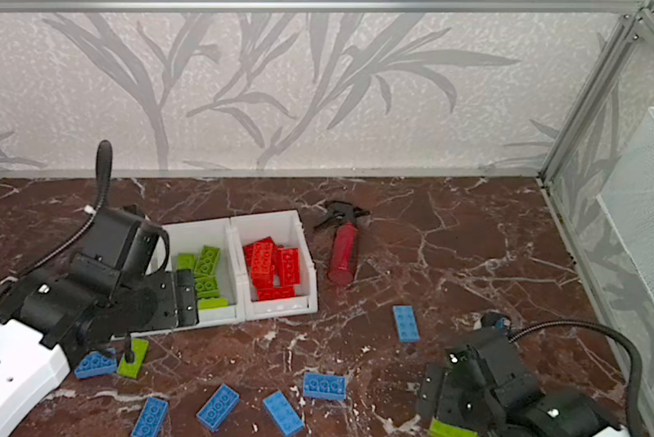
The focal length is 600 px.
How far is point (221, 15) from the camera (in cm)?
100.8
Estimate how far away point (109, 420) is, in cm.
90.7
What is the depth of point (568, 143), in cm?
118.6
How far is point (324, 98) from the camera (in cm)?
114.2
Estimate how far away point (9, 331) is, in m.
0.494
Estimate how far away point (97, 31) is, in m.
1.026
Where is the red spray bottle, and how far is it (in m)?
(343, 268), 1.044 m
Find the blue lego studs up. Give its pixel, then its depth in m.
(286, 418), 0.893 m
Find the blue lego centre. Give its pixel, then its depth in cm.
(216, 410), 89.6 cm
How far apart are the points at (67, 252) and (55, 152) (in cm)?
71.0
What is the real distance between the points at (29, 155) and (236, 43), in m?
0.494
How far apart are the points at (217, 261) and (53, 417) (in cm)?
36.7
